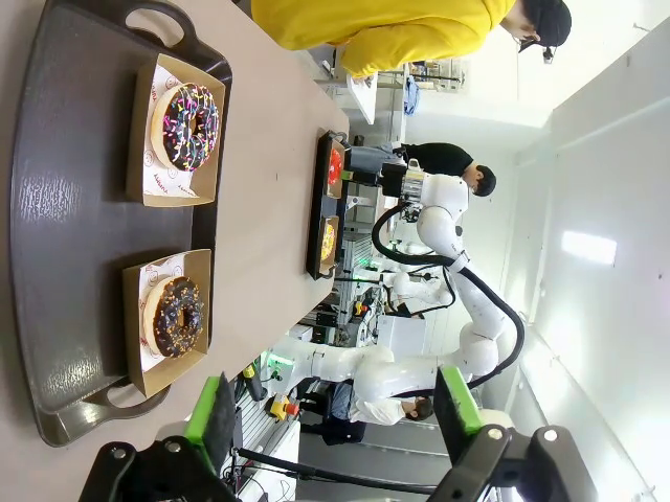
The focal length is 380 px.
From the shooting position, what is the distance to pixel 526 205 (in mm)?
4512

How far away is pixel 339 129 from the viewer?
3.586 ft

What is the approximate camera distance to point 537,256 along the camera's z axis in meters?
4.30

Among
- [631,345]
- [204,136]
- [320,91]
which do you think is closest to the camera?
[204,136]

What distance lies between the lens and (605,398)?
2221mm

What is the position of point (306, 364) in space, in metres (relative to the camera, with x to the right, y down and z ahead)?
(-0.085, 0.335, 1.134)

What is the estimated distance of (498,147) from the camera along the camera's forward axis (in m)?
4.58

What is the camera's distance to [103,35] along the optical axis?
0.25m

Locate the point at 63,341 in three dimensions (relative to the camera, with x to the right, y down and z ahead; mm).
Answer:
(-240, 76, 270)

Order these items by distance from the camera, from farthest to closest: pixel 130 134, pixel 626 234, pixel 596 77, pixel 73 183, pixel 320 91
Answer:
pixel 596 77 → pixel 626 234 → pixel 320 91 → pixel 130 134 → pixel 73 183

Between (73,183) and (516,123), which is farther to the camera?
(516,123)

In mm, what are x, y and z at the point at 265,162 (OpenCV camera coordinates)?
(-120, -164, 644)

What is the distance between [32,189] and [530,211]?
16.771 feet

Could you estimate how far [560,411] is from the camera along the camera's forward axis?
290.1cm

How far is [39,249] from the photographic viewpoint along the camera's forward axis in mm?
238

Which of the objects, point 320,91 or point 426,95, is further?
point 426,95

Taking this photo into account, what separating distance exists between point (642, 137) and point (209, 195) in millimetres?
2940

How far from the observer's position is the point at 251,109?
0.56m

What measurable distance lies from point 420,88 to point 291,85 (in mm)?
4277

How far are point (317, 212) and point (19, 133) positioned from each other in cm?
75.6

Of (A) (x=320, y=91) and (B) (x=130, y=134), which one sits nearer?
(B) (x=130, y=134)

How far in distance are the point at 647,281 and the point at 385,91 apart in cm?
327.6

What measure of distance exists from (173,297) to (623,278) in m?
3.03
